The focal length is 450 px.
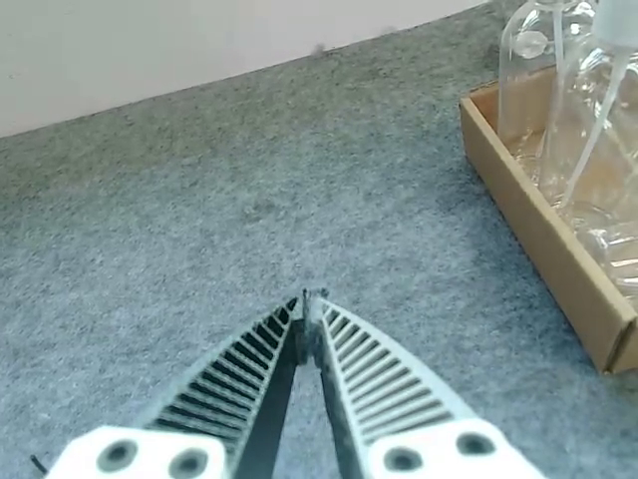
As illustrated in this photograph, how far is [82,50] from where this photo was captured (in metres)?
0.425

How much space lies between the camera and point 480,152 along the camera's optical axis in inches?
9.89

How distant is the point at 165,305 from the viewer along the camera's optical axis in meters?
0.266

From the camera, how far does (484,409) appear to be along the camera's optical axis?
18.2 cm

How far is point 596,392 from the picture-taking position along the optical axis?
0.175m

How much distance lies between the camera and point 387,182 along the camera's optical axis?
284mm

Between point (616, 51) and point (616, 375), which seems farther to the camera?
point (616, 375)

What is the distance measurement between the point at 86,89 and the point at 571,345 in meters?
0.472

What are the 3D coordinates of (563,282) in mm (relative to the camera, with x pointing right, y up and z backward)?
(98, -18, -182)

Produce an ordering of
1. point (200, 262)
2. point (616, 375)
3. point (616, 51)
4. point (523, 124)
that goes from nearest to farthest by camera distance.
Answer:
1. point (616, 51)
2. point (616, 375)
3. point (523, 124)
4. point (200, 262)

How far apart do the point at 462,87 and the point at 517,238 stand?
0.153 metres

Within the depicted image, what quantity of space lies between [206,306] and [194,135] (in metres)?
0.187

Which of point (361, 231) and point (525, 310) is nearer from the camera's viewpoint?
point (525, 310)

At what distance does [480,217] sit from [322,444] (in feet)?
0.469

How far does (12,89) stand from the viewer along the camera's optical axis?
0.452m

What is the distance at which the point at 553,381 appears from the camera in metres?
0.182

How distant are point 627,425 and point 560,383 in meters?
0.026

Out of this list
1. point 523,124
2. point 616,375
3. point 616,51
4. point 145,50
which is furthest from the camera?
point 145,50

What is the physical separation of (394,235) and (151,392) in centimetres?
15.3

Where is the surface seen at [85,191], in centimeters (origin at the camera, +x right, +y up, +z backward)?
(-19.3, 3.9, -37.4)

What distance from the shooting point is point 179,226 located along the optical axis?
1.022ft

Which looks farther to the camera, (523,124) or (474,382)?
(523,124)

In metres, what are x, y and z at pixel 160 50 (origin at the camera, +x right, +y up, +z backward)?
(-0.149, 0.178, -0.427)
